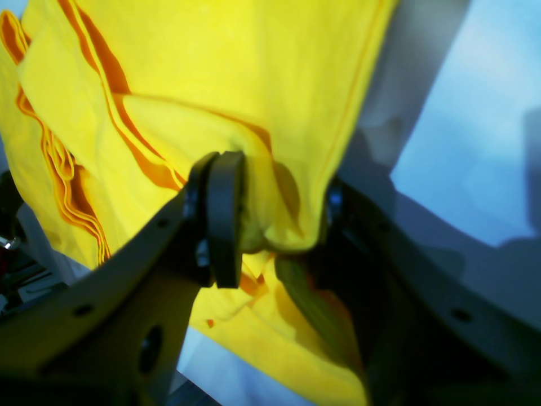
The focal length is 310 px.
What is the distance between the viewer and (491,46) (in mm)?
67

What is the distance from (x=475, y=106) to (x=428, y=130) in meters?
0.01

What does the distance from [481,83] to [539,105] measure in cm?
1.2

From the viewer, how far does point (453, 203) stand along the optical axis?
0.08 metres

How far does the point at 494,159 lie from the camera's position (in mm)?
74

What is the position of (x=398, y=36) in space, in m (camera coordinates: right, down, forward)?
(0.031, -0.041, 0.076)

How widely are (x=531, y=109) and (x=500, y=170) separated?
15 mm

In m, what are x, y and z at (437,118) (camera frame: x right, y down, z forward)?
(0.043, -0.022, 0.079)

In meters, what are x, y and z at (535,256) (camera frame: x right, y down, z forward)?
(0.065, 0.013, 0.075)

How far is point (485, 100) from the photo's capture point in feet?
0.23

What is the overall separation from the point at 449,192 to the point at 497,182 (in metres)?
0.01

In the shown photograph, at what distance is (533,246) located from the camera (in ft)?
0.24

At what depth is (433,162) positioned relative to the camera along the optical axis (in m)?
0.08

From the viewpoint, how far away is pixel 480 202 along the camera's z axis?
0.08 metres

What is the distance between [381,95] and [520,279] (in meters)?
0.06

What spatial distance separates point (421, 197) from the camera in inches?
3.47

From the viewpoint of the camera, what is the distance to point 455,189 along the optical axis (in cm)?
8.2
